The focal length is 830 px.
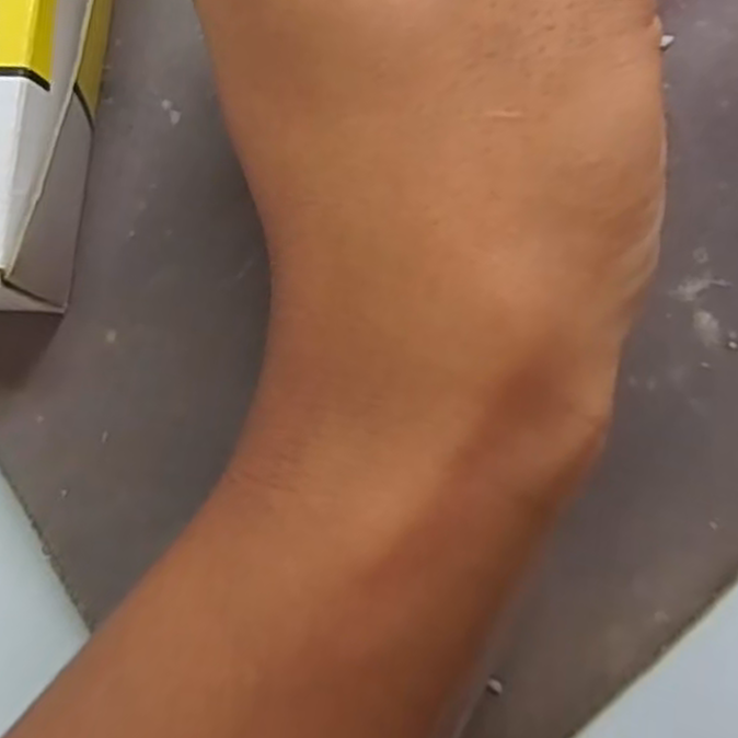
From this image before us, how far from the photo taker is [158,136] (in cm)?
16.6

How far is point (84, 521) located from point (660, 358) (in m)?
0.109

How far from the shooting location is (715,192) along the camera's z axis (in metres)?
0.163

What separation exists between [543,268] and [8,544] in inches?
4.73

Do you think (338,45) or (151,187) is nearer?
(338,45)

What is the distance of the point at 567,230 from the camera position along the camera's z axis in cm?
9.1

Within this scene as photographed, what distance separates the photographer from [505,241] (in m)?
0.089

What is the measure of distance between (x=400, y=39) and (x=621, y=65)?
0.026m

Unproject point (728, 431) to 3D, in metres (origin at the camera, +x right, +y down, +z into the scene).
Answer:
(0.065, 0.010, 0.159)

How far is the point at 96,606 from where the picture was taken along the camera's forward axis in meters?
0.154

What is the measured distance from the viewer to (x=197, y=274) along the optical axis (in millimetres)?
162

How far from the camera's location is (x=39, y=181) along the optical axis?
5.36 inches

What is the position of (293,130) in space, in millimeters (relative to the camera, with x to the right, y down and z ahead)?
(-9, -30, 100)

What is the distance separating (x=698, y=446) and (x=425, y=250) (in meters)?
0.089

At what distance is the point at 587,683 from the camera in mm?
155

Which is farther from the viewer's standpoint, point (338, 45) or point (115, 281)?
point (115, 281)

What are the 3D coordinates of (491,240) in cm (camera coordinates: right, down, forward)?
(1.3, -1.4, 8.9)

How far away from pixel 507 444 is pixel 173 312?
3.40 inches

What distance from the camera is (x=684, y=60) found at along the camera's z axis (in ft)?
0.545

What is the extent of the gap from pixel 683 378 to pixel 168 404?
9.6cm
